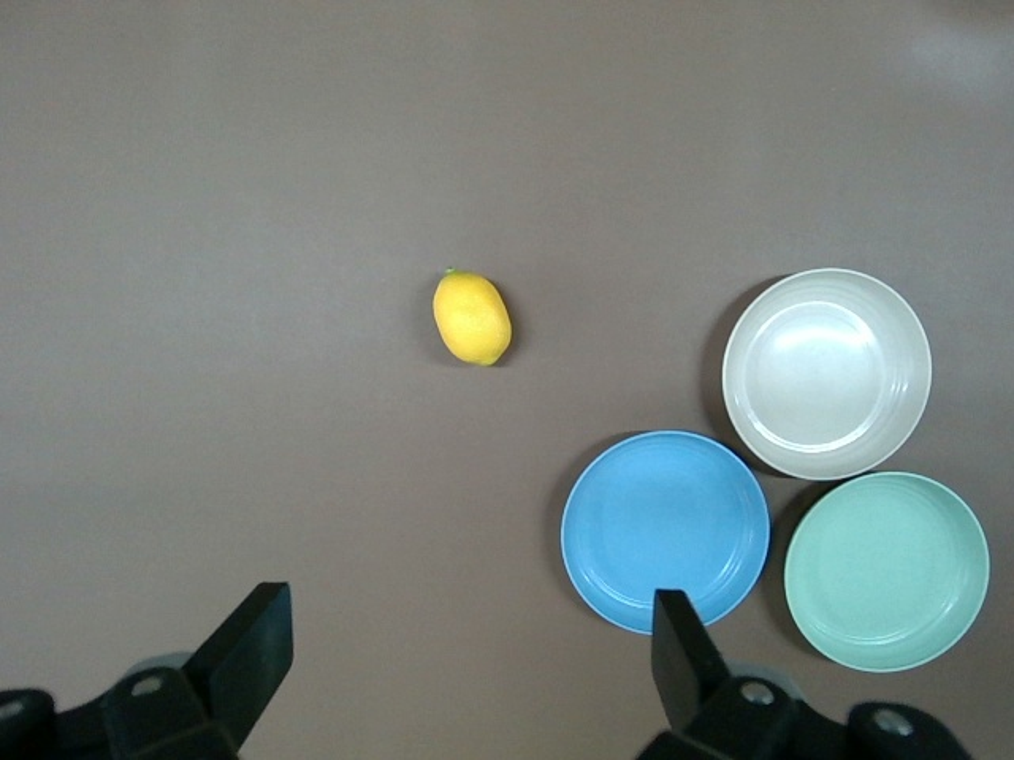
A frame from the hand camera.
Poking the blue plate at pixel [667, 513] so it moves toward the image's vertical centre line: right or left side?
right
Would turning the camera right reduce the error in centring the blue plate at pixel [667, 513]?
yes
